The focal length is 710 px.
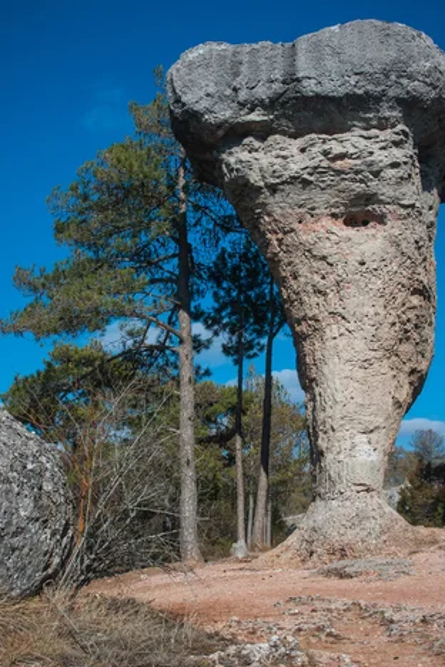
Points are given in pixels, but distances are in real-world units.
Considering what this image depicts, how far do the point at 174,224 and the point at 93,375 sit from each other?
11.3ft

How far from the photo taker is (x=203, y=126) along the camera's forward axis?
408 inches

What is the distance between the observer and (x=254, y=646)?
3.77 metres

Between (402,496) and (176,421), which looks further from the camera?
(402,496)

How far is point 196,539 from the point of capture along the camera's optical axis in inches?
484

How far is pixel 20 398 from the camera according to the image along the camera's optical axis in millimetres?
13300

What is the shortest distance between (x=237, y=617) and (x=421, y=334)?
6492mm

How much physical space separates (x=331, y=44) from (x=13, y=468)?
7626 mm

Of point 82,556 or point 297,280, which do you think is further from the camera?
point 297,280

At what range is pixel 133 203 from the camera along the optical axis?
1416 centimetres

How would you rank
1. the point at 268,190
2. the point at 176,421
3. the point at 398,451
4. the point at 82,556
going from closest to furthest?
the point at 82,556
the point at 268,190
the point at 176,421
the point at 398,451

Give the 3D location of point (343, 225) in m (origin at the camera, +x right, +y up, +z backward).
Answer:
(1.68, 1.50, -9.97)

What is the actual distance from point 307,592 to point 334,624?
1.59 metres

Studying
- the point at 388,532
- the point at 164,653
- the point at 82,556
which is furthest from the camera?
the point at 388,532

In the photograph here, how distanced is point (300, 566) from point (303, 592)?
2.22 metres

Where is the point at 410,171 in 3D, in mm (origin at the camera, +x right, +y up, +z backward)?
(2560, 2205, -9817)

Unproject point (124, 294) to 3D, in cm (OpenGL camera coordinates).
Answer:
(-183, 73, -1327)

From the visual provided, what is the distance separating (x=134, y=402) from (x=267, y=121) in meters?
4.73

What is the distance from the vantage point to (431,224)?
10534 millimetres

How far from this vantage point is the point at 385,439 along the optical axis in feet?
31.2

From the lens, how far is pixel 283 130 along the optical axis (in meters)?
10.1

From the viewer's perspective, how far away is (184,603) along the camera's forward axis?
5951mm

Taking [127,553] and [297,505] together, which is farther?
[297,505]
